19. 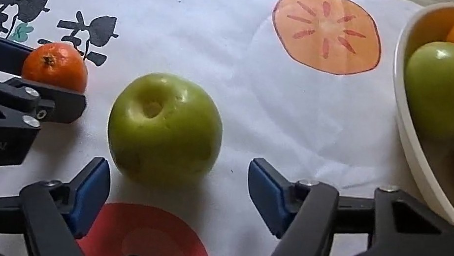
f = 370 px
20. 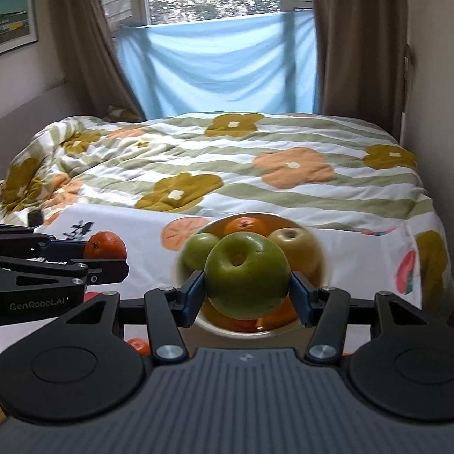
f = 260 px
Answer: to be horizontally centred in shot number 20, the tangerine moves right.
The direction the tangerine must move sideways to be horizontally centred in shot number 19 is right.
